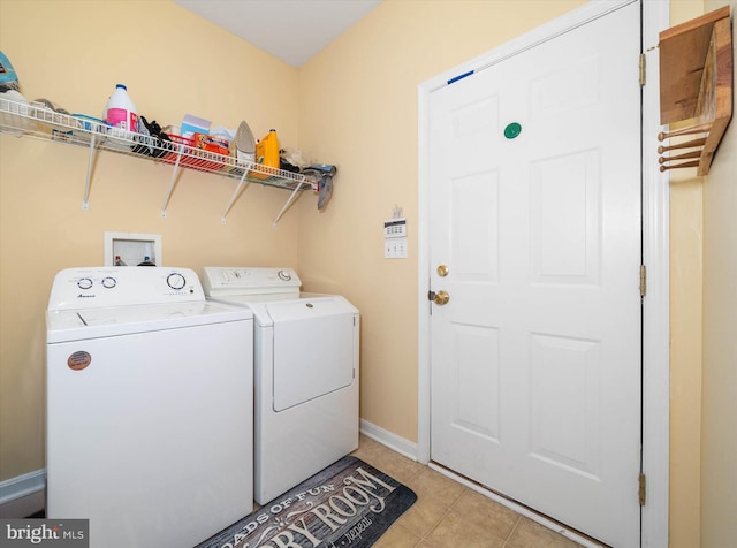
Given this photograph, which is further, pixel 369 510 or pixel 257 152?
pixel 257 152

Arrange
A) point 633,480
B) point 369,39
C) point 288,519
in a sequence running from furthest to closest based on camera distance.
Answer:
point 369,39, point 288,519, point 633,480

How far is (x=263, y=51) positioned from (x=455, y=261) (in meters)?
2.16

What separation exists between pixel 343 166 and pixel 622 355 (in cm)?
185

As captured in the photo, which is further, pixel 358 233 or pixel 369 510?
pixel 358 233

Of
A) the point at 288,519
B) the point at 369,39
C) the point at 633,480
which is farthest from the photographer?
the point at 369,39

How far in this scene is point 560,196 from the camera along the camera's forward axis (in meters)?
1.29

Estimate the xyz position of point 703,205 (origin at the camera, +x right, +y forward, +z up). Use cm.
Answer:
(110, 101, 23)

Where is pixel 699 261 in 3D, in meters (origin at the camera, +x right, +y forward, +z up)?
(1.11, 1.02, 0.04)

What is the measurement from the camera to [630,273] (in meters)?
1.14

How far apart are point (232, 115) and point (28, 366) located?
183 cm

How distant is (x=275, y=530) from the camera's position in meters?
1.29

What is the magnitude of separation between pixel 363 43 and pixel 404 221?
4.14 ft

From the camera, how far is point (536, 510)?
136 cm

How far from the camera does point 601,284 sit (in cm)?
120

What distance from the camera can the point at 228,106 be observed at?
2117 millimetres

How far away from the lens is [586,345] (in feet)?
4.04

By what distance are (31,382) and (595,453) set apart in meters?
2.56

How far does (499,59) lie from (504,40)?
0.08m

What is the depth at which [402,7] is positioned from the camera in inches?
70.4

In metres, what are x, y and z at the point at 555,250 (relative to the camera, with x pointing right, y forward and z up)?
(0.80, 1.30, 0.10)

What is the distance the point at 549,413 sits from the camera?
52.1 inches

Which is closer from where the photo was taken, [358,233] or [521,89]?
[521,89]
